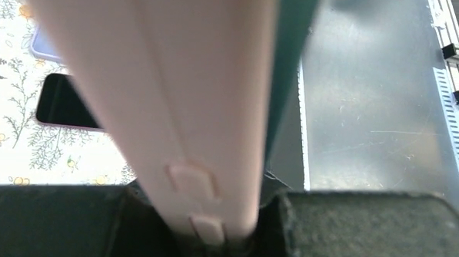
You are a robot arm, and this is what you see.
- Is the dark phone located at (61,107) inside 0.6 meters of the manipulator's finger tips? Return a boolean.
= True
